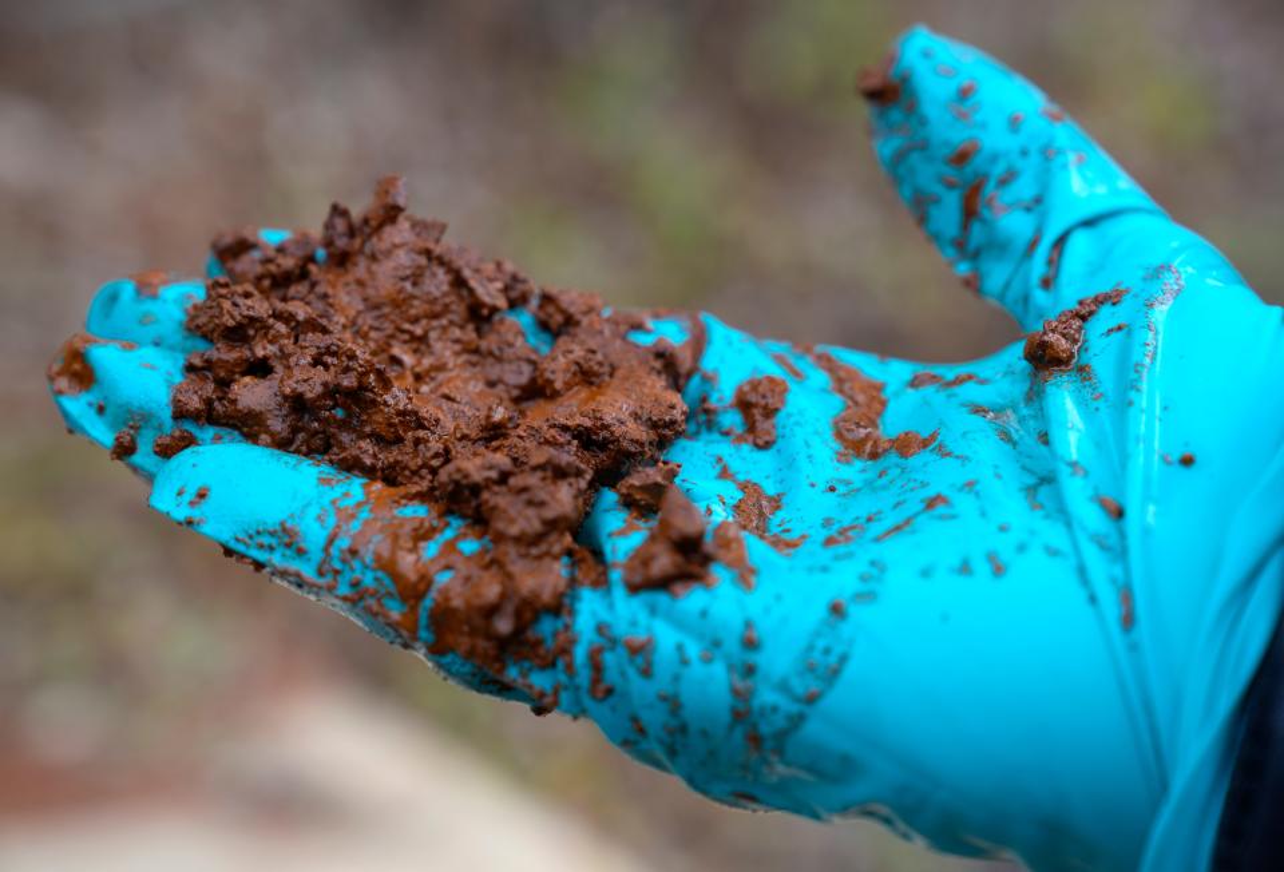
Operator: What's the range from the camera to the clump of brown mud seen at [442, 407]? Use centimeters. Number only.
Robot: 21.4
